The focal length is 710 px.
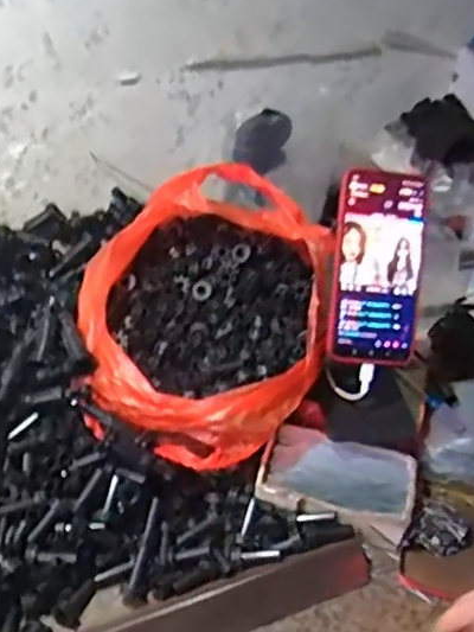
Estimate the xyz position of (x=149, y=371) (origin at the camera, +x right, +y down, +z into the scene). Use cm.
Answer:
(-7.9, 5.1, 63.6)

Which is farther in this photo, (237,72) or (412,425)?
(237,72)

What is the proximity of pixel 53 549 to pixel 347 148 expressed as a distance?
0.681 metres

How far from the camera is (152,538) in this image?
0.549 m

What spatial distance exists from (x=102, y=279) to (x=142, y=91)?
306 millimetres

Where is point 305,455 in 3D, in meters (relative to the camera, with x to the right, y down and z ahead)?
(0.060, 0.124, 0.619)

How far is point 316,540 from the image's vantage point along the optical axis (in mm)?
551

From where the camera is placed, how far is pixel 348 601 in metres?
0.530

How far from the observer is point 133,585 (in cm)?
51.1

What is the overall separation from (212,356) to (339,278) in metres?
0.132

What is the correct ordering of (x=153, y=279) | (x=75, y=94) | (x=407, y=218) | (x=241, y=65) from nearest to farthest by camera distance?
(x=407, y=218) < (x=153, y=279) < (x=75, y=94) < (x=241, y=65)

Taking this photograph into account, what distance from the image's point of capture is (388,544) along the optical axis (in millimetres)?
566

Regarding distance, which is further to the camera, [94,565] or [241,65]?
[241,65]

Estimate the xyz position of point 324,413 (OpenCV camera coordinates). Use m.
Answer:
(0.079, 0.089, 0.639)

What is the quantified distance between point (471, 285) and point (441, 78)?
29.2 centimetres

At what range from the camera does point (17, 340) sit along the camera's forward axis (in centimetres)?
64.4

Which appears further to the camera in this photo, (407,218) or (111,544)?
(407,218)

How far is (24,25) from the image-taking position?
75.0cm

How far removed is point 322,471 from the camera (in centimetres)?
60.8

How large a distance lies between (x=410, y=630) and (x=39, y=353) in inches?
15.08

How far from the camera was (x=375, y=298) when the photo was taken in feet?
2.015

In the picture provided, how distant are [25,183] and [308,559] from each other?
0.546m

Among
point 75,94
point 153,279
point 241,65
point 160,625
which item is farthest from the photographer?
point 241,65
